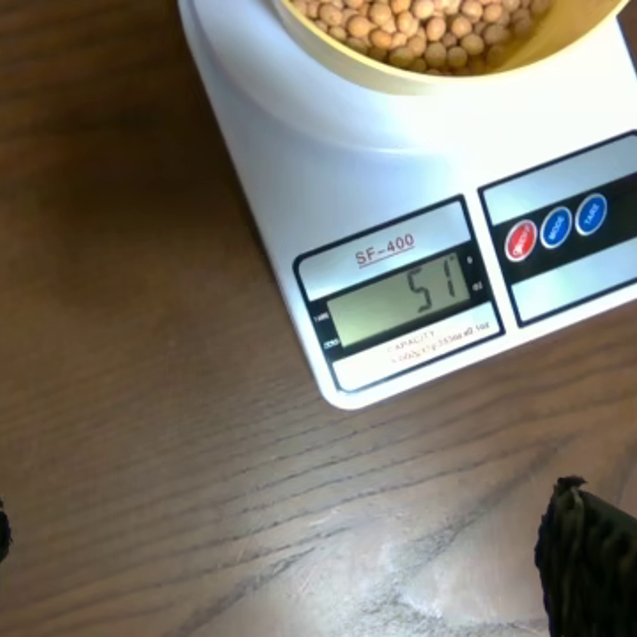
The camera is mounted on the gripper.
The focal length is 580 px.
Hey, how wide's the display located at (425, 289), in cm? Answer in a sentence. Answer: For the display located at (425, 289), the width is 1.9 cm.
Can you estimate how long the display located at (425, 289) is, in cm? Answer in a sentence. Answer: At full length, the display located at (425, 289) measures close to 5.1 cm.
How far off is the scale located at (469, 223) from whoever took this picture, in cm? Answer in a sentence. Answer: The scale located at (469, 223) is at a depth of 21.0 cm.
